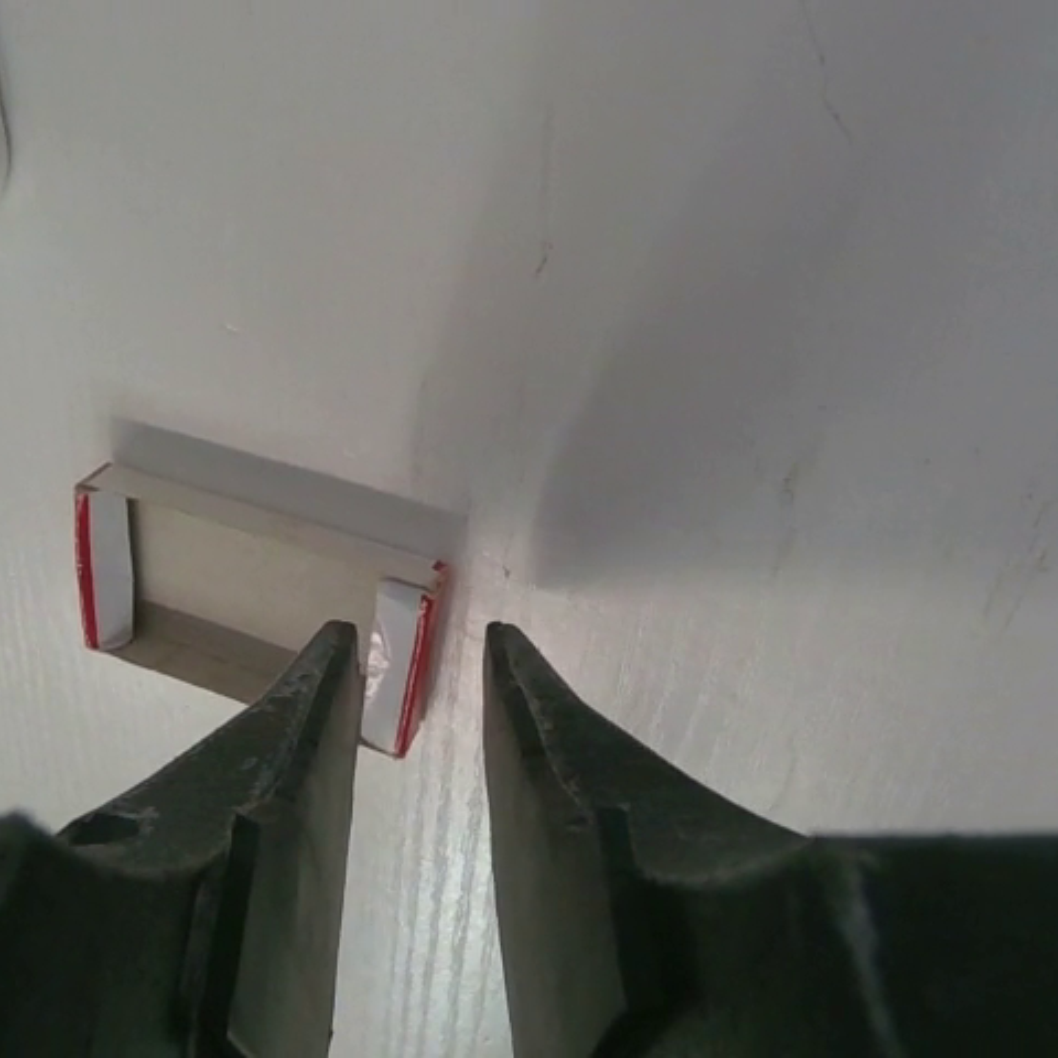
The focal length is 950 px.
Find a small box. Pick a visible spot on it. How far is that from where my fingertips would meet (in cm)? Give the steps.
Where the fingertips would meet: at (417, 639), depth ≈ 14.9 cm
Small box: at (243, 549), depth ≈ 17.4 cm
Forward = object depth - fingertip depth = 17.4 - 14.9 = 2.5 cm
Right of the fingertips ≈ -3.2 cm
Down from the fingertips ≈ -1.3 cm
Straight-line distance = sqrt(forward^2 + right^2 + down^2) = sqrt(2.5^2 + (-3.2)^2 + (-1.3)^2) = 4.3 cm
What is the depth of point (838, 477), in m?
0.13
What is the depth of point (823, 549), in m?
0.14
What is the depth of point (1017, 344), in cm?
11.8
